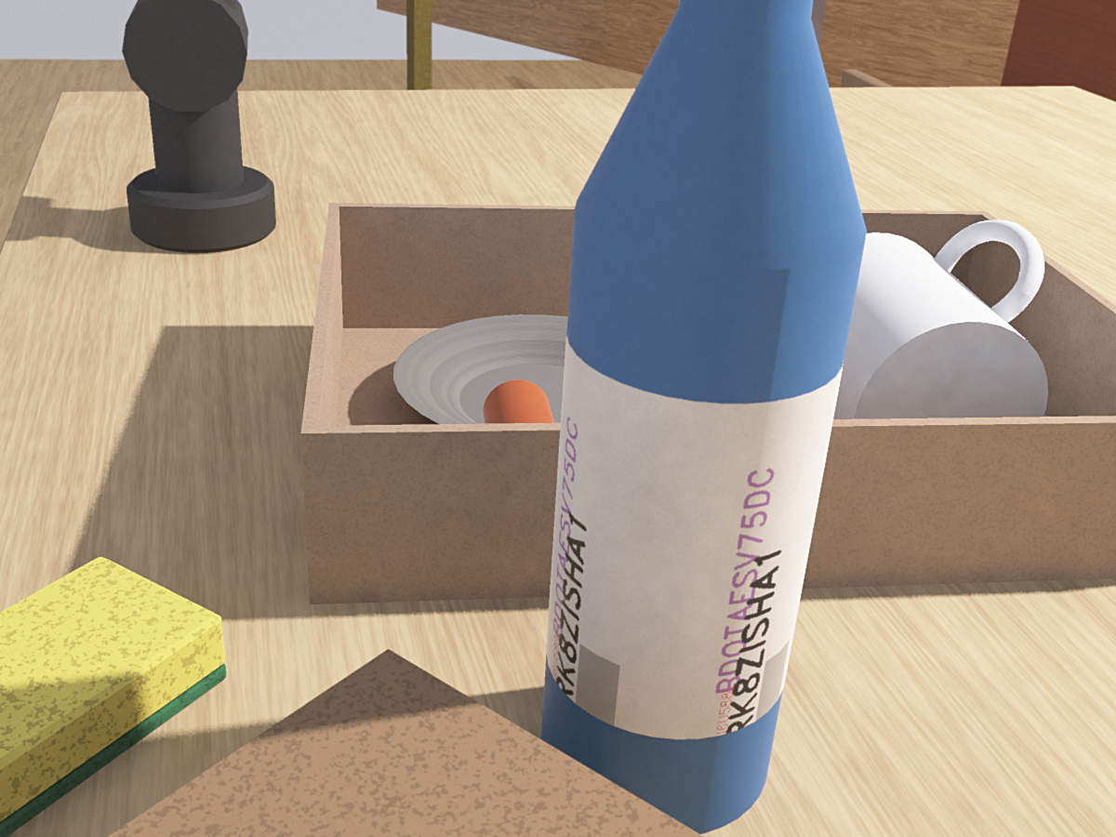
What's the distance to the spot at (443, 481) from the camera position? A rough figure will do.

Roughly 44 centimeters.

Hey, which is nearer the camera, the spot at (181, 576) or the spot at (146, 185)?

The spot at (181, 576) is nearer.

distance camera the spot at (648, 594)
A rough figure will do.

33 centimeters from the camera.

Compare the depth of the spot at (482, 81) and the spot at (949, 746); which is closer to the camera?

the spot at (949, 746)

